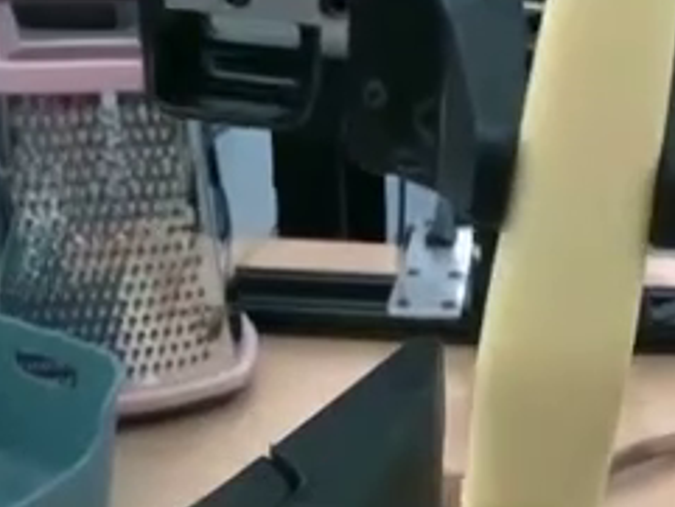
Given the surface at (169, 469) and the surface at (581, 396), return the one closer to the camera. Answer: surface at (581, 396)
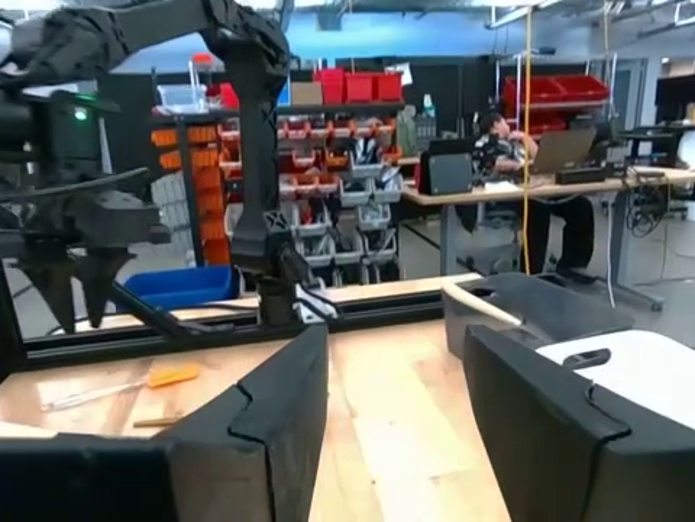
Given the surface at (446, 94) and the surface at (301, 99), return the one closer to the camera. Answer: surface at (301, 99)
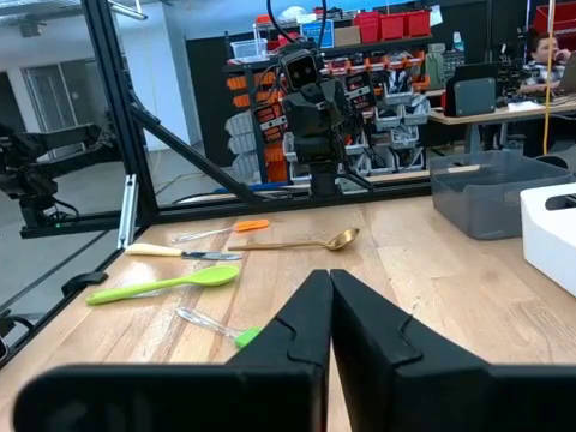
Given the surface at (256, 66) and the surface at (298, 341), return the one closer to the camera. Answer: surface at (298, 341)
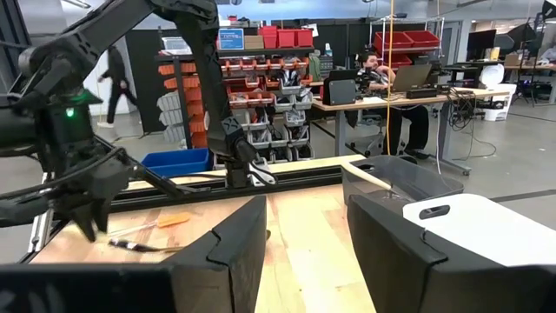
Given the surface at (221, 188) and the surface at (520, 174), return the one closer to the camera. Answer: surface at (221, 188)
